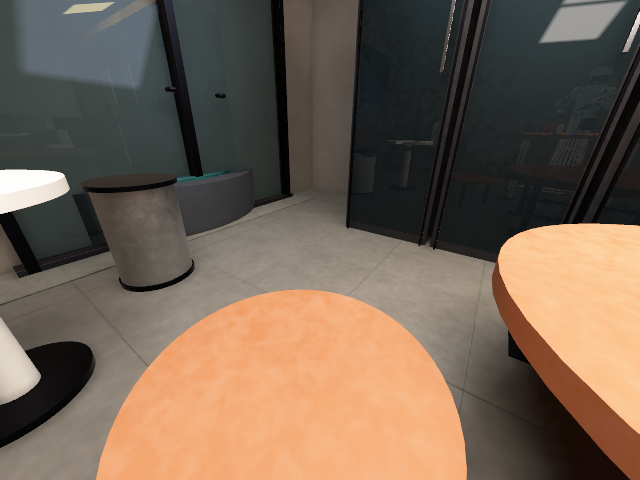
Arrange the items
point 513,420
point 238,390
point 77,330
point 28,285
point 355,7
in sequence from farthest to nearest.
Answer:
point 355,7
point 28,285
point 77,330
point 513,420
point 238,390

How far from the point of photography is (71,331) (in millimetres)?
1107

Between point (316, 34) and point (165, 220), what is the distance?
10.196 ft

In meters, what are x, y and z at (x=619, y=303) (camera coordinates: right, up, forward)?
(0.612, -0.130, 0.505)

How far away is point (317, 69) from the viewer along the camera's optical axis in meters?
3.212

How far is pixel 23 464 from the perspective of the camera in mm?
670

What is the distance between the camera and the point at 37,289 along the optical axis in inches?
54.03

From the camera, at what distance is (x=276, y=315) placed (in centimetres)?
73.7

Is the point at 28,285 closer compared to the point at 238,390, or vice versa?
the point at 238,390

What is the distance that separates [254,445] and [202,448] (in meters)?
0.089

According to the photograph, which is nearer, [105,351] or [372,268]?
[105,351]

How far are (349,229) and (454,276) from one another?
0.978 metres

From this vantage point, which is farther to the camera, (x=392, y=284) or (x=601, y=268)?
(x=392, y=284)

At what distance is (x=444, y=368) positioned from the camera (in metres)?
0.955

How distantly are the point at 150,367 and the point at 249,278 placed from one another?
0.944 m

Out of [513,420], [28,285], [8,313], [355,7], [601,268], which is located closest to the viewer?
[601,268]

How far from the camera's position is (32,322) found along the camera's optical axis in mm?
1155

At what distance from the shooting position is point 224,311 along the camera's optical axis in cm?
75.1

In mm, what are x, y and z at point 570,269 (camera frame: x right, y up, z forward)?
(637, -75, 628)

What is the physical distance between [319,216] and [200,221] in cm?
113.6

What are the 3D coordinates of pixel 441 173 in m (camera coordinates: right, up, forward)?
(0.897, 0.491, 1.823)

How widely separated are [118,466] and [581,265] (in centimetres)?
108.9

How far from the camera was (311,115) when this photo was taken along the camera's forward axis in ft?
11.325
